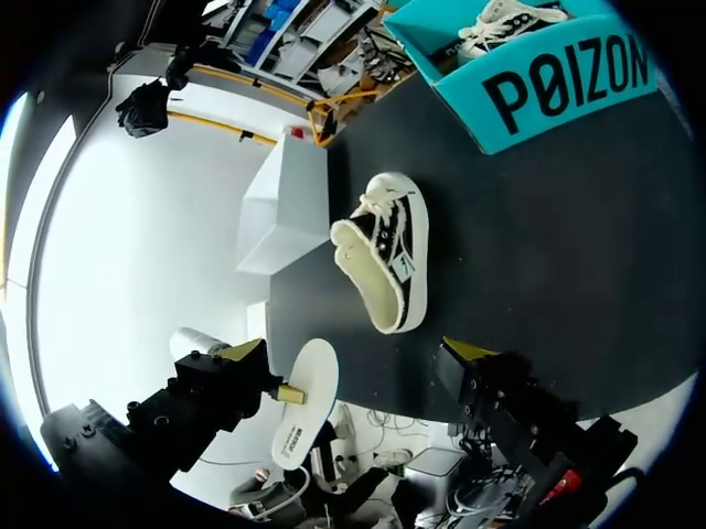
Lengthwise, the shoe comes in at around 243 millimeters.
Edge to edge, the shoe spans 136 millimeters.
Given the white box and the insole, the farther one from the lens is the white box.
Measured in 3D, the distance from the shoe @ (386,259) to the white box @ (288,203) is 300 millimeters.
